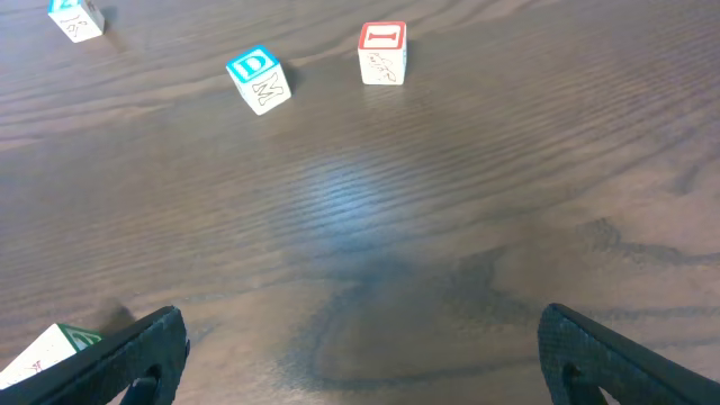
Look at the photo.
**Question:** If every pixel's x is replaced by the image width minus x, which side of the blue-faced cube near (x=88, y=26) does the block near (x=253, y=68) land on, right or left?
**Answer:** left

**Question:** If the photo is flipped horizontally, on which side of the block near (x=253, y=68) would the blue-faced cube near (x=88, y=26) appear: right or left?
**Answer:** right

